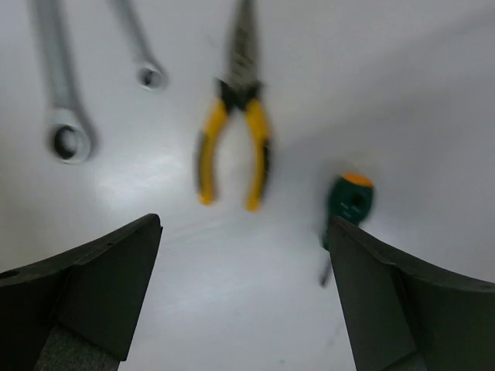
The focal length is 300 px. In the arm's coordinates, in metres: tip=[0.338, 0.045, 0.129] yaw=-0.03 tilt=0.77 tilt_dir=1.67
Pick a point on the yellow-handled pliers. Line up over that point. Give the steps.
Yellow-handled pliers: pixel (244, 76)
Where the gripper would land: (263, 193)
Gap right in the picture: about -0.014 m
Gap up in the picture: about 0.091 m
Picture right, in the arm's axes = (cos(yaw), sin(yaw)) = (cos(-0.03), sin(-0.03)) = (1.000, -0.030)
Picture up, in the arm's axes = (-sin(yaw), cos(yaw)) = (0.030, 1.000)
Move = gap right * picture right + gap up * picture up = -0.014 * (1.000, -0.030) + 0.091 * (0.030, 1.000) = (-0.011, 0.091) m
Goal = tip + move = (0.338, 0.045) + (-0.011, 0.091) = (0.327, 0.136) m
Length of the move = sqrt((-0.011)^2 + 0.091^2) = 0.092 m
Lined up to begin with (within 0.02 m)? 0.092 >= 0.02, so no
